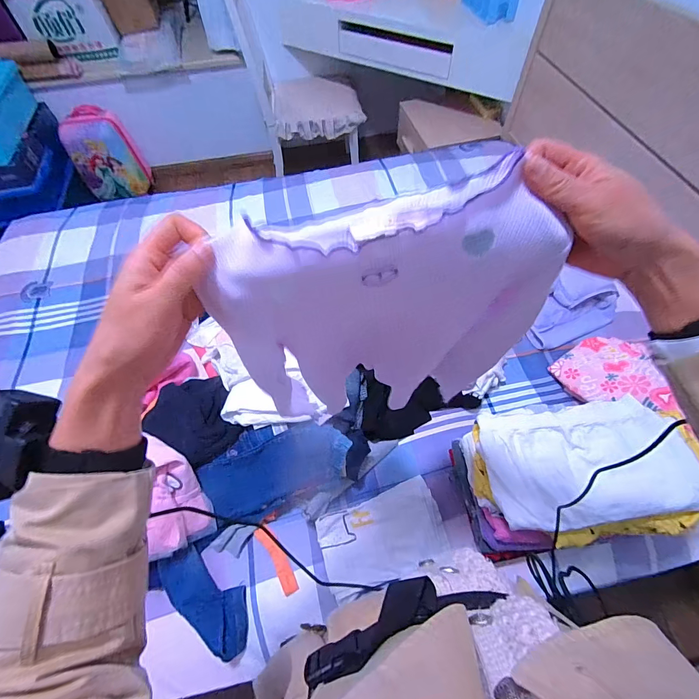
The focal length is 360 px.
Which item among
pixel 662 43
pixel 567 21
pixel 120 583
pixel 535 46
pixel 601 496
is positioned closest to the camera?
pixel 120 583

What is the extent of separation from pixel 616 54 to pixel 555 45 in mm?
250

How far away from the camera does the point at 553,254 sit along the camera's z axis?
0.267m

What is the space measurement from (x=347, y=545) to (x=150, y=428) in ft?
1.570

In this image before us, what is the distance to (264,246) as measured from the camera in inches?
9.35

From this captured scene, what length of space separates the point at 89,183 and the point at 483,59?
2.117 meters

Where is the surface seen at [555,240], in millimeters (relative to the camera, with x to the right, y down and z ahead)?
(148, -78, 256)

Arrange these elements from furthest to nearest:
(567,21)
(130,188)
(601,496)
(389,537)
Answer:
(130,188) → (567,21) → (389,537) → (601,496)

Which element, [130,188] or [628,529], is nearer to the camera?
[628,529]

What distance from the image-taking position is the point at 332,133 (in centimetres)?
183.5

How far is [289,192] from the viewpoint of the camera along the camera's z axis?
4.651 ft

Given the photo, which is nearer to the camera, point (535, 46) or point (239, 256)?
point (239, 256)

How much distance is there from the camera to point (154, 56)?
73.23 inches

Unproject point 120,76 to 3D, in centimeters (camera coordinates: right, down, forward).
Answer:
(-120.0, -143.0, 186.8)

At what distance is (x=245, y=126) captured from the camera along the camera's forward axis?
2.224 metres

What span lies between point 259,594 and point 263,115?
2.055 metres

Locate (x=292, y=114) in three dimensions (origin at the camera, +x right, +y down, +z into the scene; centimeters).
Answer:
(-28.9, -118.8, 180.3)

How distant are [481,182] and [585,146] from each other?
50.57 inches

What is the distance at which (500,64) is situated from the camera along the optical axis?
56.08 inches

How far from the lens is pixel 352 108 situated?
1805mm

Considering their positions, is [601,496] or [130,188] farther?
[130,188]

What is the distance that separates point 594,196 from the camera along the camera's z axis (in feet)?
0.758

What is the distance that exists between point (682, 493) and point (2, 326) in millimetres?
1734
